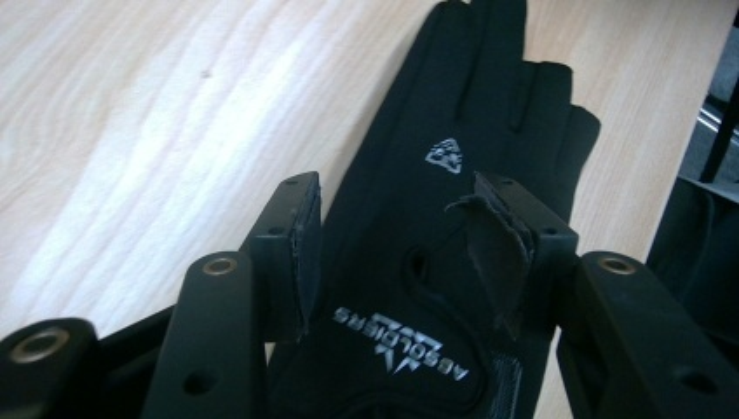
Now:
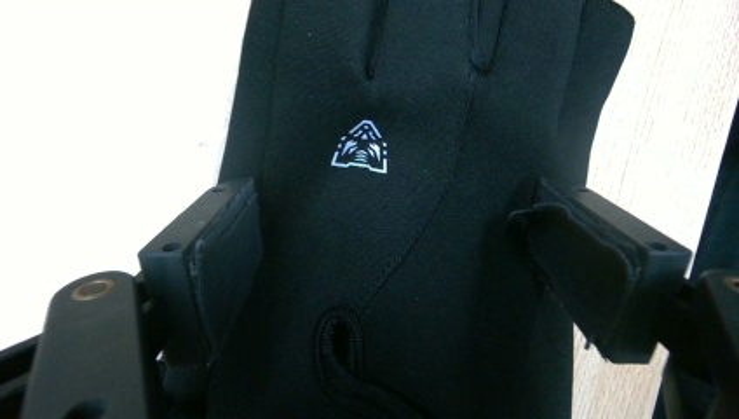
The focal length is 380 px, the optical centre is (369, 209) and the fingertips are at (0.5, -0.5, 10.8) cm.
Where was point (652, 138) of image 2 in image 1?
[613, 203]
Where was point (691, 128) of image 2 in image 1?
[638, 202]
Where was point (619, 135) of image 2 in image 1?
[593, 196]
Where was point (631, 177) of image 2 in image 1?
[598, 224]
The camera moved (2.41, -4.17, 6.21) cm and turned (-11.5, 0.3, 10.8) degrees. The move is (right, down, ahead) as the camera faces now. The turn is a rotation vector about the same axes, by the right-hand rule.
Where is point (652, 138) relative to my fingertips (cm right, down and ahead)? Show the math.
Same point in image 1: (613, 203)
Lens distortion: small
Without the rotation = (613, 203) rotated by (11.5, -0.3, -10.8) degrees = (606, 78)
Disparity in y = 78 − 138 = -60 px
Pixels from centre = 78 − 209 = -131 px
Depth = (focal length × move down − pixels from centre × move ahead) / disparity = (380 × (-4.17) − (-131) × 6.21) / (-60) = (-1584.6 − (-813.51)) / (-60) = -771.09 / (-60) = 12.9 cm
Right of the camera ≈ 9.8 cm
Down from the camera ≈ -2.4 cm
Offset = (right, down, depth) − fingertips = (9.8, -2.4, 12.9) − (0.5, -0.5, 10.8) = (9.3, -1.9, 2.1) cm
Between the fingers? no
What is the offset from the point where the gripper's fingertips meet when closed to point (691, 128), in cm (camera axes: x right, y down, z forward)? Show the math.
Same point in image 1: (638, 202)
Lens distortion: small
Without the rotation = (638, 202) rotated by (11.5, -0.3, -10.8) degrees = (632, 72)
Disparity in x = 632 − 691 = -59 px
Pixels from centre = 632 − 369 = 263 px
Depth = (focal length × move right − pixels from centre × move ahead) / disparity = (380 × 2.41 − 263 × 6.21) / (-59) = (915.8 − 1633.23) / (-59) = -717.43 / (-59) = 12.2 cm
Right of the camera = (x − centre x) × depth / focal length = (691 − 369) × 12.2 / 380 = 10.3 cm
Down from the camera = (y − centre y) × depth / focal length = (128 − 209) × 12.2 / 380 = -2.6 cm
Offset = (right, down, depth) − fingertips = (10.3, -2.6, 12.2) − (0.5, -0.5, 10.8) = (9.8, -2.1, 1.4) cm
Between the fingers? no
